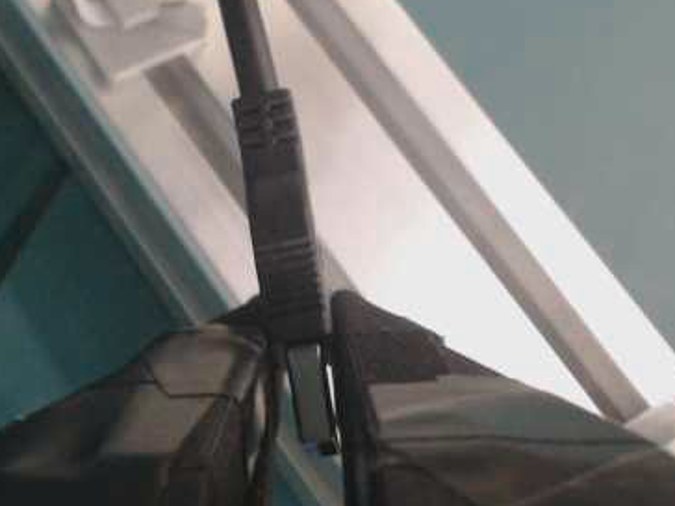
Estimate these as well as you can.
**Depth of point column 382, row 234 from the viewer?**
The depth is 19.0 centimeters.

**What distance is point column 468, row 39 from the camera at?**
24.4 centimeters.

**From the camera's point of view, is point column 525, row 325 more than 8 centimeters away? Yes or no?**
Yes.

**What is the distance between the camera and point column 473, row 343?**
18.6 centimeters from the camera.

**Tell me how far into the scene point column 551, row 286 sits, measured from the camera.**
Somewhere near 19.3 centimeters.

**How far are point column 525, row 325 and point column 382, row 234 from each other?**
2.7 centimeters or so.

